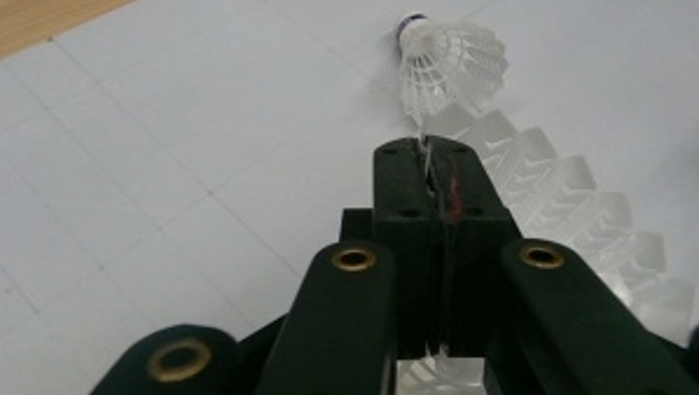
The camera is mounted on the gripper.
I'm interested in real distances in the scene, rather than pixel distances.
dist pixel (92, 204) to pixel (94, 61) - 0.100 m
sensor-to-pixel (272, 197) distance - 0.264 m
range to pixel (592, 3) - 0.369 m
